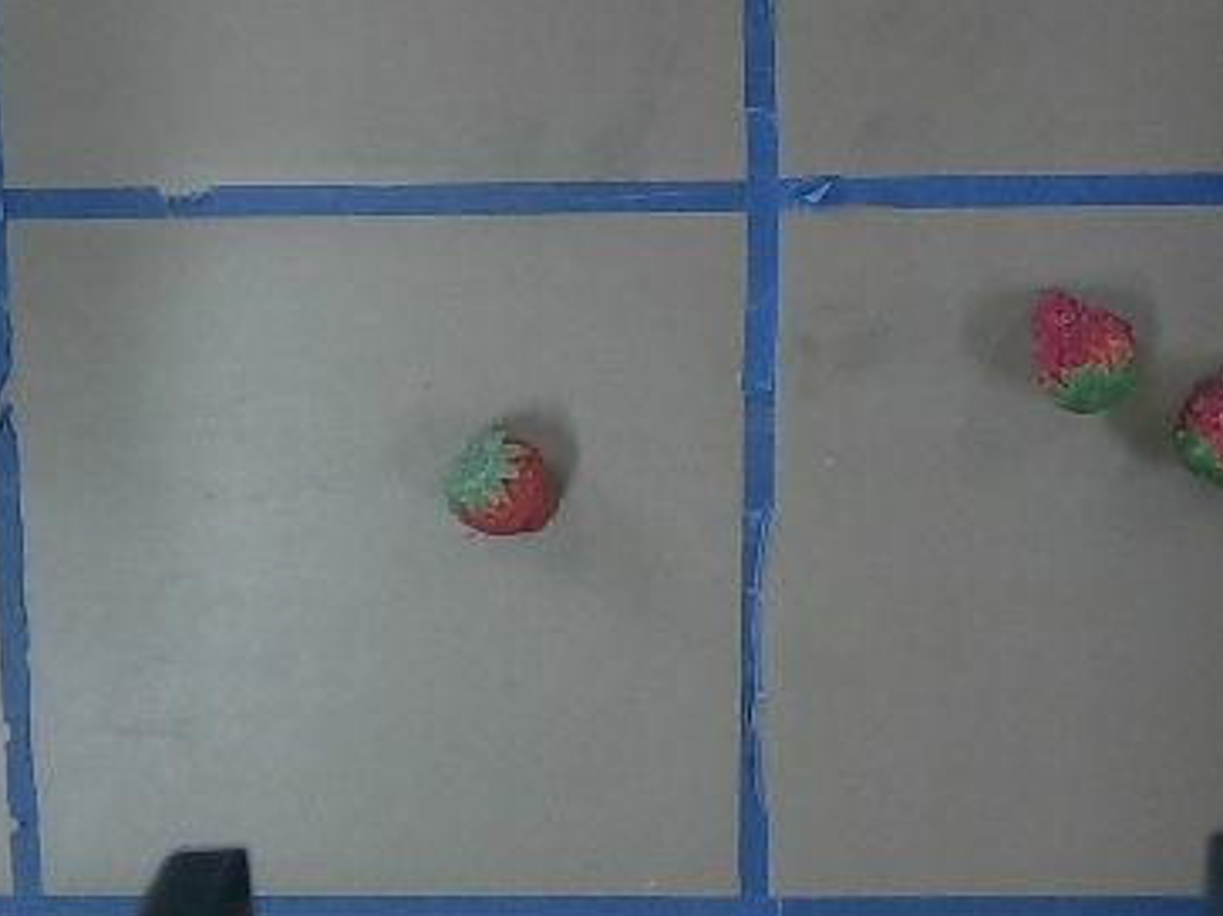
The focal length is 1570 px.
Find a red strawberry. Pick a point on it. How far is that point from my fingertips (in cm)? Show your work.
Where the fingertips would meet: pixel (719, 878), depth ≈ 16.0 cm
Red strawberry: pixel (503, 493), depth ≈ 47.0 cm
Forward = object depth − fingertip depth = 47.0 − 16.0 = 31.0 cm
Right of the fingertips ≈ -4.1 cm
Down from the fingertips ≈ -0.4 cm
Distance = √(forward² + right² + down²) = √(31.0² + (-4.1)² + (-0.4)²) = 31.3 cm
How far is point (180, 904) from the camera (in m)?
0.13
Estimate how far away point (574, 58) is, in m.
0.48
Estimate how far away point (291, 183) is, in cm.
48.6
